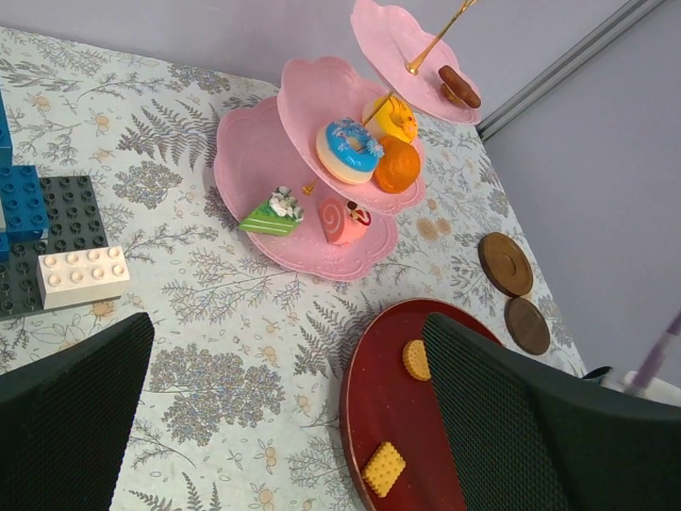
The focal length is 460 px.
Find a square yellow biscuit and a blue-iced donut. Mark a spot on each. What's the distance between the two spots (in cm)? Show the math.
Square yellow biscuit: at (385, 465), depth: about 45.9 cm
Blue-iced donut: at (351, 162), depth: about 44.3 cm
Offset in the image plane: about 30.4 cm
Depth offset = 45.9 - 44.3 = 1.6 cm
Straight-line distance = sqrt(offset in the image plane^2 + depth offset^2) = sqrt(30.4^2 + 1.6^2) = 30.4 cm
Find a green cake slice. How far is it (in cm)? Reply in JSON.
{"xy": [276, 217], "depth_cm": 49.0}
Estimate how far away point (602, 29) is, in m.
0.726
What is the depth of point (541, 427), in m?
0.081
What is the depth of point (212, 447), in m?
0.399
